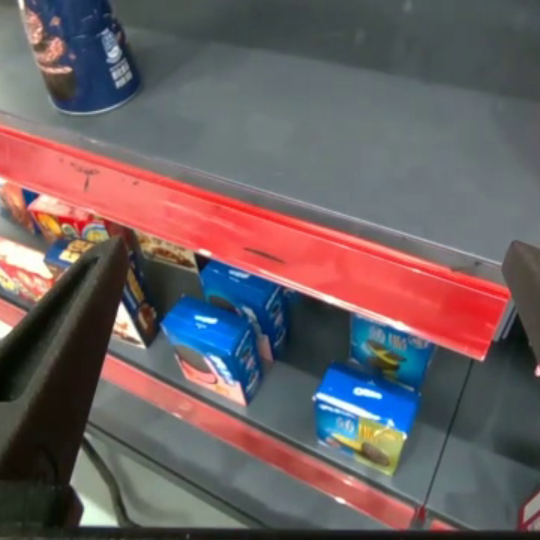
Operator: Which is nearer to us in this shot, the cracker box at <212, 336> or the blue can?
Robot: blue can
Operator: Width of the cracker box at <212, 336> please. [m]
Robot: 0.134
